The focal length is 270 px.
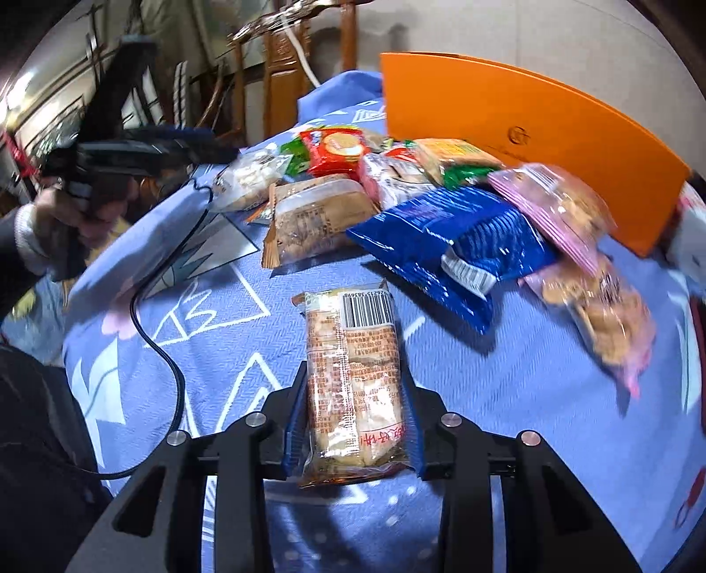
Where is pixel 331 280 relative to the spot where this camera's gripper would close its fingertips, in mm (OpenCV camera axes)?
(-16, -49, 39)

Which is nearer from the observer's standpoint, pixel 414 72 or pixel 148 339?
pixel 148 339

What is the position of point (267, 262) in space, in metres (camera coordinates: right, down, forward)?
(-0.057, -0.025, 0.172)

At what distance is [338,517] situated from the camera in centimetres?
8.7

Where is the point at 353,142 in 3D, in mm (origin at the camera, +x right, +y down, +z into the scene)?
(-1, -140, 212)

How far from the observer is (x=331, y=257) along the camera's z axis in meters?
0.180

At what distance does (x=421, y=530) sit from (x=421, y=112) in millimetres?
340

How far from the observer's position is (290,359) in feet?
0.455

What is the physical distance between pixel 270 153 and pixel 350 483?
0.828ft

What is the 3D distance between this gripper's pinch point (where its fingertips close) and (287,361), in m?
0.038

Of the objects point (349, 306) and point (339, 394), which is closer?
point (339, 394)

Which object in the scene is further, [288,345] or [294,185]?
[294,185]

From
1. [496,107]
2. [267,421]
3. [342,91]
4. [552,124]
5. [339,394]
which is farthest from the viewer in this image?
[342,91]

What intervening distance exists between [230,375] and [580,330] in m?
0.199

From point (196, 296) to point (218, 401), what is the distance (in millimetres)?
85

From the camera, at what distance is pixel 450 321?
143 mm

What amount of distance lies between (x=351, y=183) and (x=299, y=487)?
0.169 metres

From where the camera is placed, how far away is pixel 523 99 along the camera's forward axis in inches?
5.98

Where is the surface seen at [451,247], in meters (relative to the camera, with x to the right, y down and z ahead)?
(0.045, -0.025, 0.119)

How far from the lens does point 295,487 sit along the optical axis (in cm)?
9.5

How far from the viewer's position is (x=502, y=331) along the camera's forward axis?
0.441ft

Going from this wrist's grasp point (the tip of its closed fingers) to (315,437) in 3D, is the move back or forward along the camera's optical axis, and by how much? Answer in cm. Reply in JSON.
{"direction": "back", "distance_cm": 3.5}

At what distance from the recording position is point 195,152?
142 mm

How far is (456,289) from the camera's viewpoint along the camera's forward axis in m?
0.122

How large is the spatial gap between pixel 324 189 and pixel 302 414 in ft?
0.438

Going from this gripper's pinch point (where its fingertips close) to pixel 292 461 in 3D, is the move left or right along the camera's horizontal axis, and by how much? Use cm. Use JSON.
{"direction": "left", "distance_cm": 1.9}

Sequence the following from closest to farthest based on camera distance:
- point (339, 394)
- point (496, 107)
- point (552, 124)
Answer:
point (339, 394)
point (552, 124)
point (496, 107)
